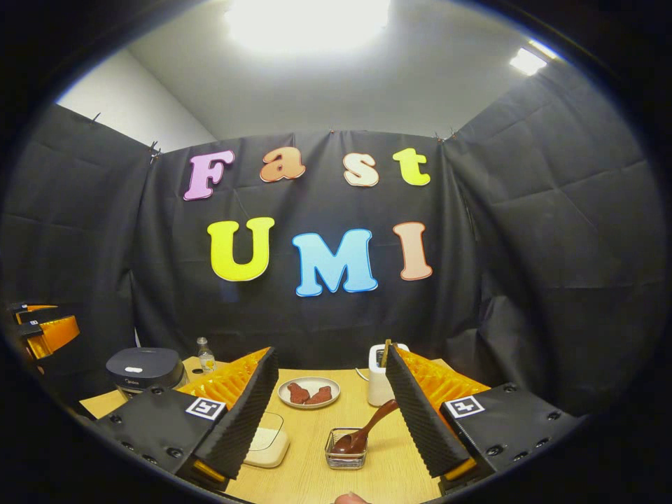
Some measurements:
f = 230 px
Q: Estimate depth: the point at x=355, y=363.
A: approximately 93.8 centimetres
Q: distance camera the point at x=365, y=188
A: approximately 110.9 centimetres
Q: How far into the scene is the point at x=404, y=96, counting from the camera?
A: approximately 184.6 centimetres
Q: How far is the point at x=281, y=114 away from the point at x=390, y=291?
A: approximately 271.5 centimetres
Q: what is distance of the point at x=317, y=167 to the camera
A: approximately 111.9 centimetres
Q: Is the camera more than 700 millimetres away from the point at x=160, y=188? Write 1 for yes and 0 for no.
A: 1
